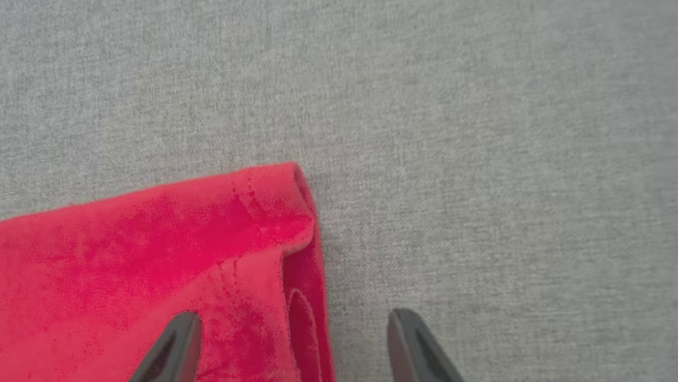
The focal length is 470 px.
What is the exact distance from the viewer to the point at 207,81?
16.1 cm

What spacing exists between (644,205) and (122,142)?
0.15 meters

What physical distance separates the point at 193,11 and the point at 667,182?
0.495ft

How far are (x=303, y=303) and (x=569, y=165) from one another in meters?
0.08

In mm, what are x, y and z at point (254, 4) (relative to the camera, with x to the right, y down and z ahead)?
(-29, -61, 167)

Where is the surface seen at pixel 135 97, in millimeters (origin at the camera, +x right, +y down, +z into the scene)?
(-71, -33, 165)

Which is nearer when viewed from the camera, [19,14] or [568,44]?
[568,44]

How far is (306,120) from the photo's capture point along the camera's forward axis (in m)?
0.15

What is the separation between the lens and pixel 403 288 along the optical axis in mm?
129

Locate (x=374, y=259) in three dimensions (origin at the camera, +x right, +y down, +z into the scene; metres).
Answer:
(0.010, 0.019, 0.133)

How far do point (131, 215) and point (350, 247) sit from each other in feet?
0.22

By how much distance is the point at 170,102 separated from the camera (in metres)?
0.16

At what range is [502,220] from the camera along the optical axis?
5.14 inches

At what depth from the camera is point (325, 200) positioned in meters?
0.14

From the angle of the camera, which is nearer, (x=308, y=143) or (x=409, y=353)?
(x=409, y=353)

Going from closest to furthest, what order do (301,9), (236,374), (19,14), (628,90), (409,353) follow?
(409,353), (236,374), (628,90), (301,9), (19,14)

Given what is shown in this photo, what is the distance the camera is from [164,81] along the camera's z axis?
16.5 cm

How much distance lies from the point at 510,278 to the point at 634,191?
0.120 ft

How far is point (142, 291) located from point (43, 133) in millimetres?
76

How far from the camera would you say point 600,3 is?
14.4cm

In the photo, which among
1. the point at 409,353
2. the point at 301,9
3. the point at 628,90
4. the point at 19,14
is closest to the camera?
the point at 409,353

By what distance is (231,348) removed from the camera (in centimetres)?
11.5

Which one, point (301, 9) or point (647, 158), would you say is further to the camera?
point (301, 9)
